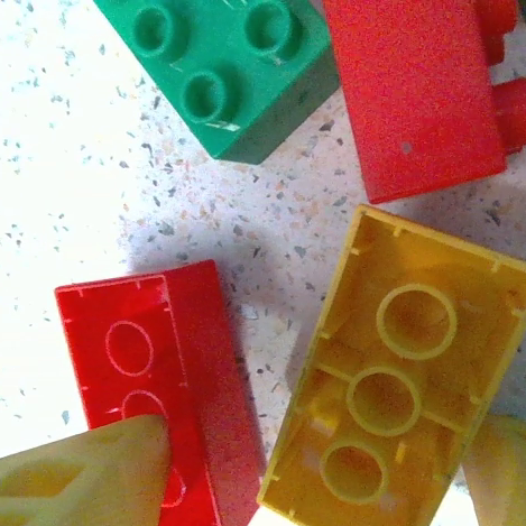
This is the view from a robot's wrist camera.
For the green brick located at 243,67 to get to the red lego located at 148,335, it must be dragged across the image to the left.
Toward the green brick located at 243,67, the red lego located at 148,335 must move in the image in this vertical direction: up.
